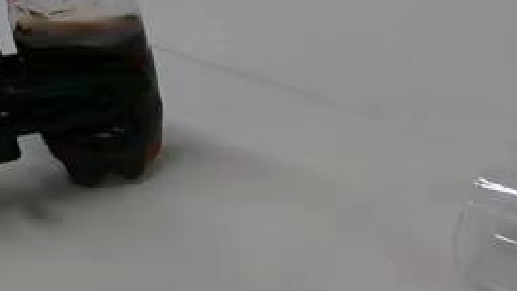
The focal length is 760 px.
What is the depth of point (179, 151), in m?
0.437
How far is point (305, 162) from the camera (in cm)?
41.1
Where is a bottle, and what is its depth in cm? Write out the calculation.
Location: (75, 10)
Endpoints: (15, 44), (137, 7)
Span in pixels = √((137 - 15)² + (44 - 7)²) = 127 px
Physical span ≈ 6.5 cm
Distance from the camera = focal length · physical span / span in pixels = 760 · 6.5 / 127 = 38.9 cm
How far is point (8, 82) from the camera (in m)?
0.366
